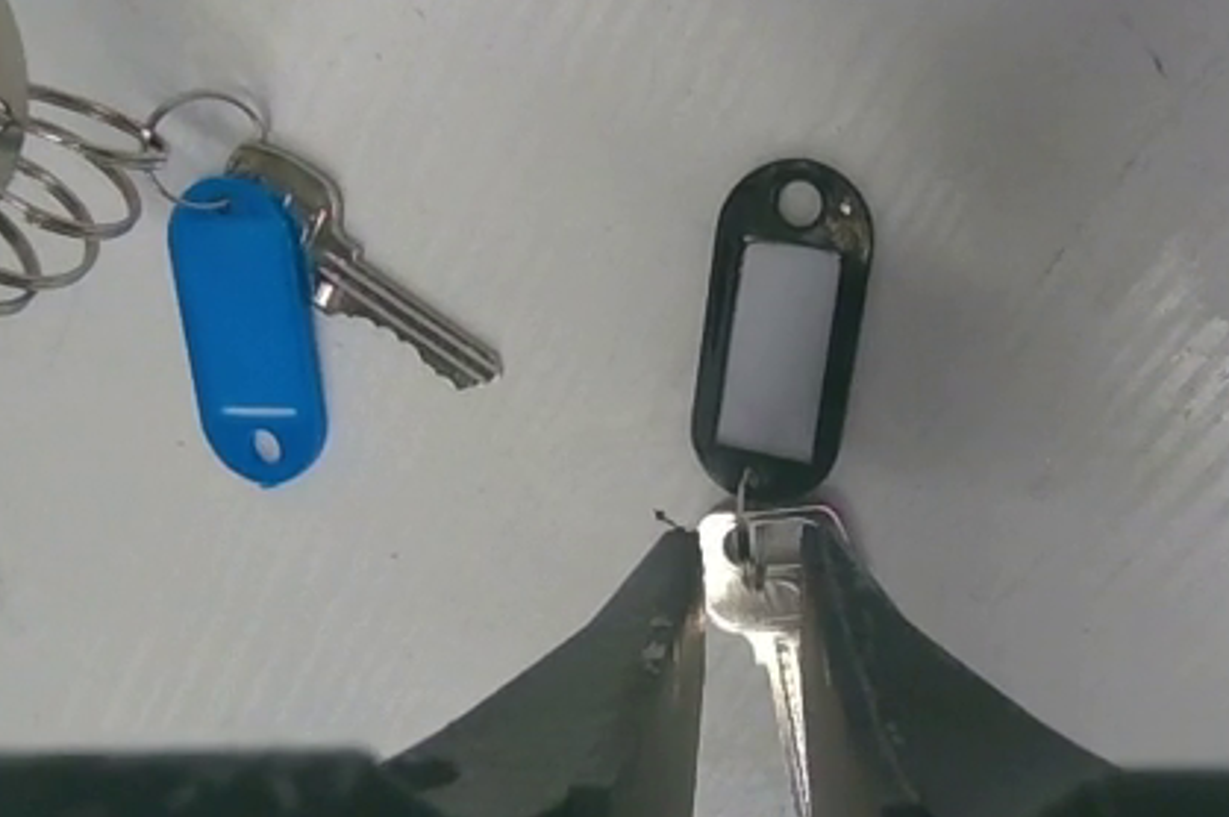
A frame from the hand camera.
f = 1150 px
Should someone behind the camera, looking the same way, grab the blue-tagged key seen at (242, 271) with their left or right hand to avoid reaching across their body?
left
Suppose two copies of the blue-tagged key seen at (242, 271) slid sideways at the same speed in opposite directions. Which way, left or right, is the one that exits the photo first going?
left
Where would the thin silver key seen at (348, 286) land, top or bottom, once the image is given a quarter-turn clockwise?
top
